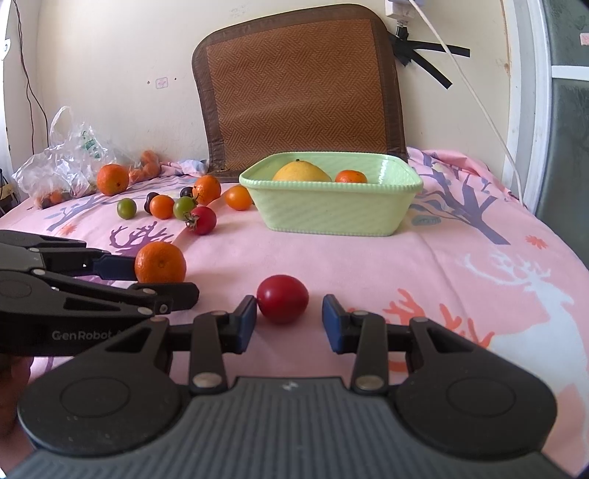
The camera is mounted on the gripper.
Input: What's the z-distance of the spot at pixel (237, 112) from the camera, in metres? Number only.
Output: 0.501
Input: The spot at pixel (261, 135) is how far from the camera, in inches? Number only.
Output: 20.2
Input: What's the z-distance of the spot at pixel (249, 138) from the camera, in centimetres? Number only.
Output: 52.2
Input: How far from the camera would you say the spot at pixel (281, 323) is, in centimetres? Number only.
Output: 14.7
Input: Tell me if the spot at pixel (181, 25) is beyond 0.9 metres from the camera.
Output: nope
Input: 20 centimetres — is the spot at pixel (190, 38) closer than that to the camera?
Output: nope
